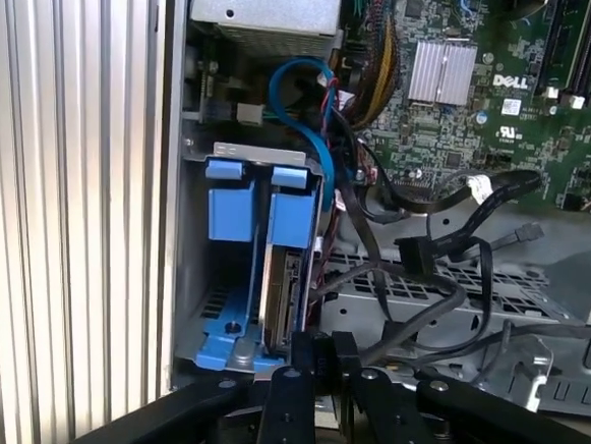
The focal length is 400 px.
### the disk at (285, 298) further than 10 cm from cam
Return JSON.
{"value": true}

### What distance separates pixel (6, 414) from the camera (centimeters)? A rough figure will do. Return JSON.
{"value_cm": 42}

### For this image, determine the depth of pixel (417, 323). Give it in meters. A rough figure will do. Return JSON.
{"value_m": 0.27}

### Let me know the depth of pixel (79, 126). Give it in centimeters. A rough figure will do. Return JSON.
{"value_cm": 35}

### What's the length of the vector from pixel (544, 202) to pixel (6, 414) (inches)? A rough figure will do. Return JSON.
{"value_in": 22}

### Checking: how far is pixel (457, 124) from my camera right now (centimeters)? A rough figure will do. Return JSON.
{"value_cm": 31}

